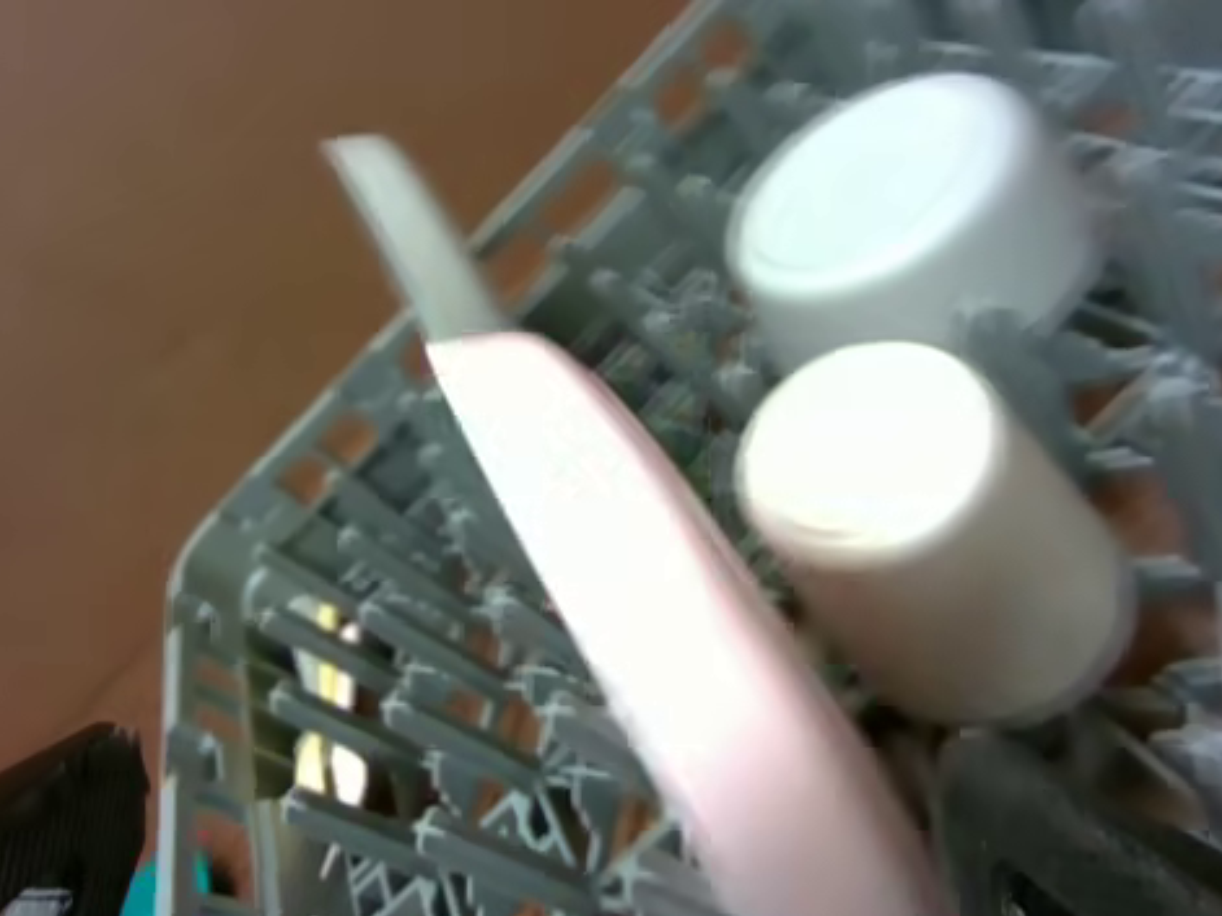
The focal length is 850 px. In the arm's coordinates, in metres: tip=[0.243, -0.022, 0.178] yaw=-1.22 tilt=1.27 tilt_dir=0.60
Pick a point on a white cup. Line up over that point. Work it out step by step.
White cup: pixel (935, 520)
Spot straight below the gripper: (766, 894)
Gap right in the picture ~ 0.038 m
Gap up in the picture ~ 0.067 m
Picture right, in the arm's axes = (cos(yaw), sin(yaw)) = (cos(-1.22), sin(-1.22)) = (0.344, -0.939)
Picture up, in the arm's axes = (-sin(yaw), cos(yaw)) = (0.939, 0.344)
Move = gap right * picture right + gap up * picture up = 0.038 * (0.344, -0.939) + 0.067 * (0.939, 0.344) = (0.076, -0.013) m
Target = tip + move = (0.243, -0.022) + (0.076, -0.013) = (0.319, -0.035) m
Length of the move = sqrt(0.076**2 + (-0.013)**2) = 0.077 m
Lined up to begin with (within 0.02 m)? 0.077 >= 0.02, so no
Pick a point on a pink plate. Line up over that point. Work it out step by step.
Pink plate: pixel (598, 520)
Spot straight below the gripper: (766, 894)
Gap right in the picture ~ -0.017 m
Gap up in the picture ~ 0.071 m
Picture right, in the arm's axes = (cos(yaw), sin(yaw)) = (cos(-1.22), sin(-1.22)) = (0.344, -0.939)
Picture up, in the arm's axes = (-sin(yaw), cos(yaw)) = (0.939, 0.344)
Move = gap right * picture right + gap up * picture up = -0.017 * (0.344, -0.939) + 0.071 * (0.939, 0.344) = (0.061, 0.040) m
Target = tip + move = (0.243, -0.022) + (0.061, 0.040) = (0.304, 0.018) m
Length of the move = sqrt(0.061**2 + 0.040**2) = 0.073 m
Lined up to begin with (within 0.02 m)? 0.073 >= 0.02, so no
